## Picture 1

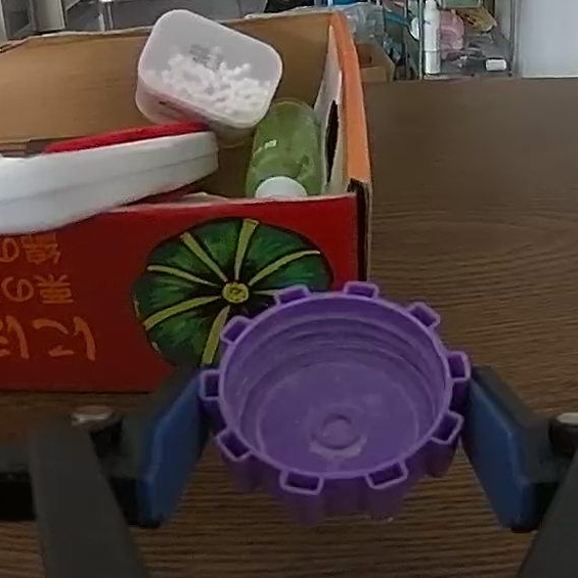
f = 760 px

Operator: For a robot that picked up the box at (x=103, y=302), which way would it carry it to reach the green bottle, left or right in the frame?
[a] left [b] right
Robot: b
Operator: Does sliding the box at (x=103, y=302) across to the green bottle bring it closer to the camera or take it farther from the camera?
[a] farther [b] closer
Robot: a
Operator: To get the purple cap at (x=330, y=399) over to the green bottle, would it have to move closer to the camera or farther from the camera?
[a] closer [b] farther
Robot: b
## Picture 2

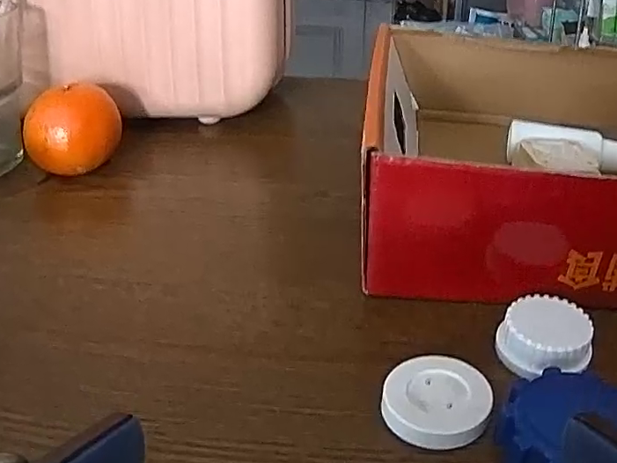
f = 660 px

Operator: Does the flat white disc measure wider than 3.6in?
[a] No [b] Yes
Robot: a
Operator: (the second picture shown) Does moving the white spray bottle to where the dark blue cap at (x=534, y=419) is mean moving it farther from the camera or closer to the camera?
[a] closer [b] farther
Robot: a
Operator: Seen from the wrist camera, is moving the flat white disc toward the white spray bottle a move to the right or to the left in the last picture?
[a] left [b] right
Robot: b
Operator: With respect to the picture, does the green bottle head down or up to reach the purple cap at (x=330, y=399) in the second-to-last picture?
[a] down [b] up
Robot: a
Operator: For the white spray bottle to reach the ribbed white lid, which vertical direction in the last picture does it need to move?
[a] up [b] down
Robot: b
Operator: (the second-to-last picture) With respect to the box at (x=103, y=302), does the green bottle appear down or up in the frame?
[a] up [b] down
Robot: a
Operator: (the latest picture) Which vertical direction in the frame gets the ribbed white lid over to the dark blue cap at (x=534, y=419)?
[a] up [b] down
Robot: b
